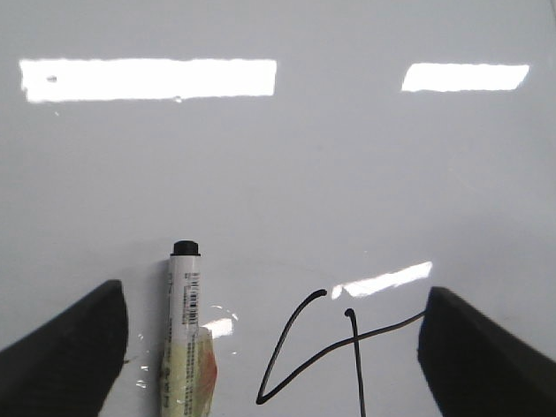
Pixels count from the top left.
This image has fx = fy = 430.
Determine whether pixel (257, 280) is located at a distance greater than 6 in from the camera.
yes
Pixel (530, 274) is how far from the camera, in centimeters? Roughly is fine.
39 cm
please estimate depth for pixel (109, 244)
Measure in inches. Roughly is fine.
9 in
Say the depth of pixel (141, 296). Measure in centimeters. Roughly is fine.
25 cm
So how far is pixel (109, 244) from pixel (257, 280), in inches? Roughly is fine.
4 in
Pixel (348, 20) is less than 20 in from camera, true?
yes
